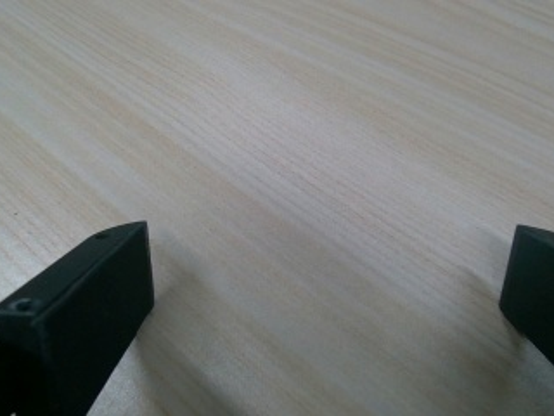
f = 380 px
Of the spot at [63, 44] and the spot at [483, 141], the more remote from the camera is the spot at [63, 44].
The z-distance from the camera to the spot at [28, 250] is 11 cm.
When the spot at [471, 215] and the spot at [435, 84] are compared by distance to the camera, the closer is the spot at [471, 215].
